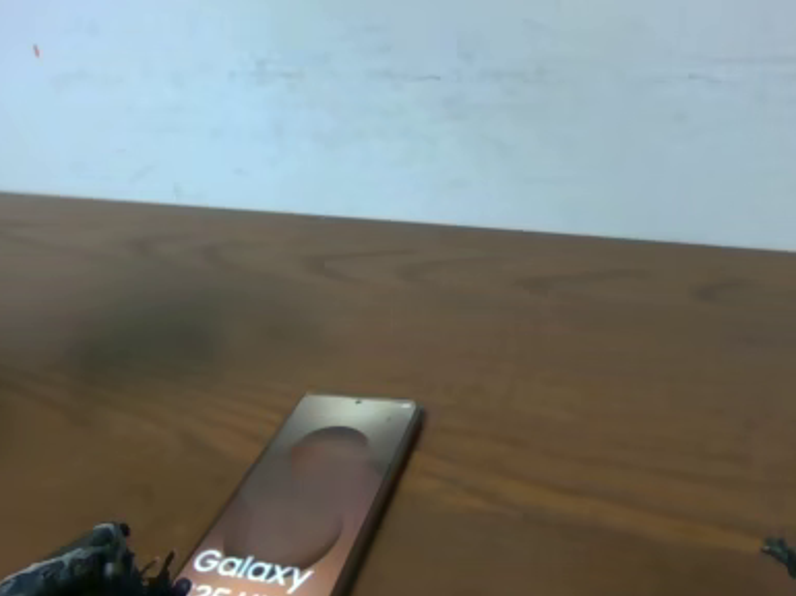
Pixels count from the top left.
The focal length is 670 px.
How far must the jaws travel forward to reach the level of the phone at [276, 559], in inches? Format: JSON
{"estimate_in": 6.0}

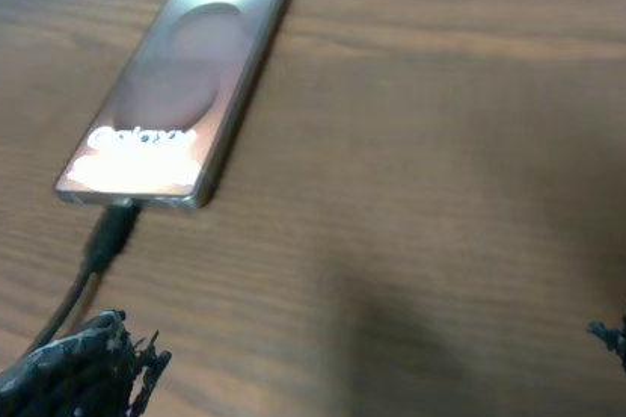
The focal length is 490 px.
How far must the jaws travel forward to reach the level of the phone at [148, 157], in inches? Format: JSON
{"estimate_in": 4.9}

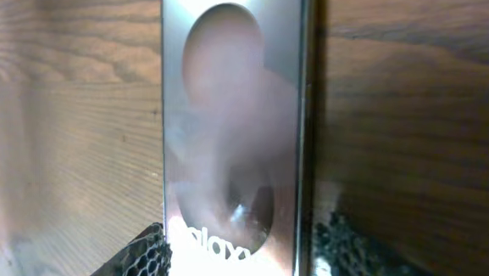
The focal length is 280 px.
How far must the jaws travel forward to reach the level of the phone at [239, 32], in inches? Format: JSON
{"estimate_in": 1.5}

